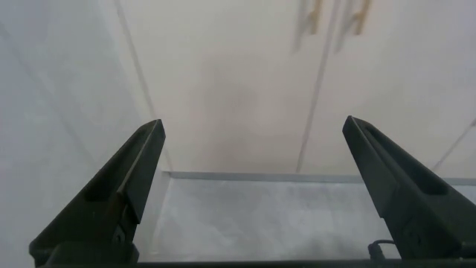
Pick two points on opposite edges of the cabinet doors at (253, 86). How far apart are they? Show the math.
True span ≈ 36.5 cm
Opposite edges: (149, 86), (313, 86)
Span in pixels = 313 - 149 = 164 px
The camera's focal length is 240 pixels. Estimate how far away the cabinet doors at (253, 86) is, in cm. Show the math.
Depth = focal length × true span / span in pixels = 240 × 36.5 / 164 = 53.4 cm
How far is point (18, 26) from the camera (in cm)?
28.5
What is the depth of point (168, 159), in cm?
71.3
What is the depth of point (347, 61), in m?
0.49
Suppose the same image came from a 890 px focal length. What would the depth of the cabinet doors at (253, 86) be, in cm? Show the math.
Depth = focal length × true span / span in pixels = 890 × 36.5 / 164 = 198.1 cm
